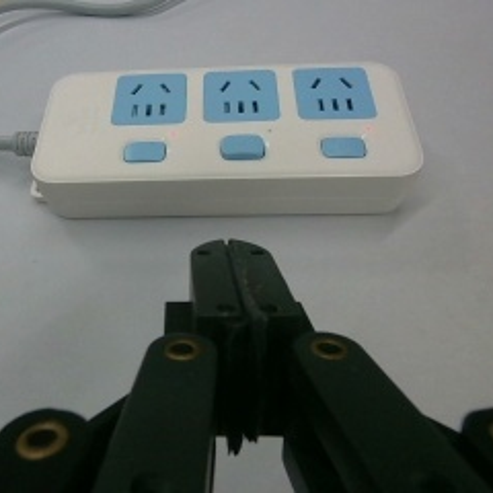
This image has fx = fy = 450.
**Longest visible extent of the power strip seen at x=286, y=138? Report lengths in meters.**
0.165 meters

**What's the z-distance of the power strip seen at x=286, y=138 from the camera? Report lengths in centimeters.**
19.0 centimeters

